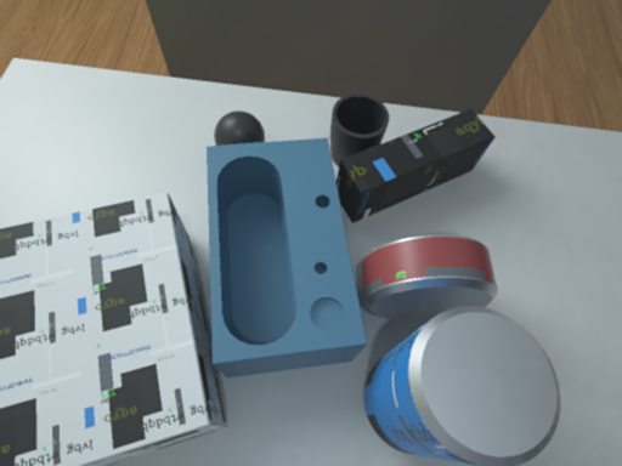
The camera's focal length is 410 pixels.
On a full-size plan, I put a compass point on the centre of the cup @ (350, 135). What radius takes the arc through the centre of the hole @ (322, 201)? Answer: ~3.7 inches
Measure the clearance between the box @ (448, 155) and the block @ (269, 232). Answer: ~0.4 inches
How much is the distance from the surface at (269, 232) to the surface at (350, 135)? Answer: ~3.9 inches
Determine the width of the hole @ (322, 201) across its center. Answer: ~0.4 inches
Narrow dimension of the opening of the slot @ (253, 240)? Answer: ~1.7 inches
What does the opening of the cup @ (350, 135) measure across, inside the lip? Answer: ~1.6 inches
